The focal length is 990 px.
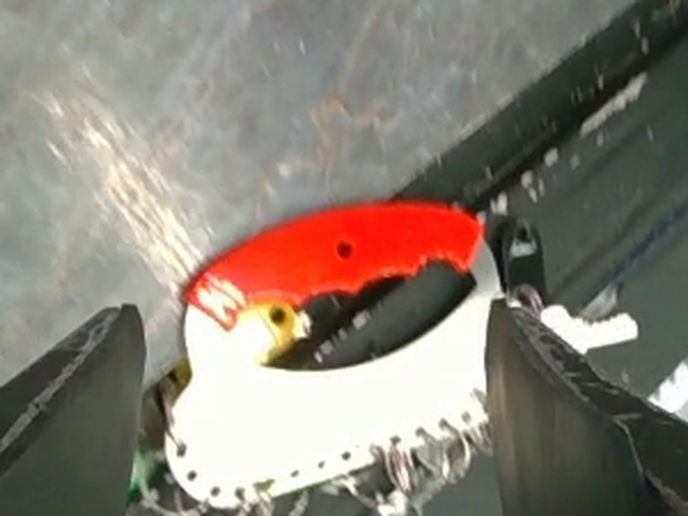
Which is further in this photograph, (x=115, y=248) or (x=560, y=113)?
(x=560, y=113)

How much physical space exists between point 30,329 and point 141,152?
66 mm

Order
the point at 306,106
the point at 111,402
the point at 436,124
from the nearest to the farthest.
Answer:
the point at 111,402
the point at 306,106
the point at 436,124

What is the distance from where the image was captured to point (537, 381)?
115 millimetres

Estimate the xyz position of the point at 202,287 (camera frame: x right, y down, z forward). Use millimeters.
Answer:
(-47, 10, 330)

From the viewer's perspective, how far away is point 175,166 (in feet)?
1.071

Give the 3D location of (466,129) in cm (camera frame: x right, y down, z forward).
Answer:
(4.7, -5.0, 38.1)

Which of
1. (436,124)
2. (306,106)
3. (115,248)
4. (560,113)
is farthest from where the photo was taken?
(560,113)

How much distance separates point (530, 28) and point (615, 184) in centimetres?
7.5

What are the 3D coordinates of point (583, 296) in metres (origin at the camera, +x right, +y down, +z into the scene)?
(0.098, 0.015, 0.408)

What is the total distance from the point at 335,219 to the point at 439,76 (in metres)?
0.072

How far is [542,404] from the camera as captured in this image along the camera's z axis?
0.113m

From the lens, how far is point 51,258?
309 mm

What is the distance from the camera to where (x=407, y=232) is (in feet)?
1.184

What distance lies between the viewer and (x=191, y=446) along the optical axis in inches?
12.84

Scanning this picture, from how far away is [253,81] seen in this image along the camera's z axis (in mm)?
338

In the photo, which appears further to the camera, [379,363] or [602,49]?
[602,49]

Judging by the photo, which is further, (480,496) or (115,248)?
(480,496)

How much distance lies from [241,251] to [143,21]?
0.271 ft

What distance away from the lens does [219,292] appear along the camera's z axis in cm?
33.3

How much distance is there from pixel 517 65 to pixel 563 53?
2.4 cm

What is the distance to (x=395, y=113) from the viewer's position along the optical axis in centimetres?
36.6

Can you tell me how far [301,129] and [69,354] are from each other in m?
0.235
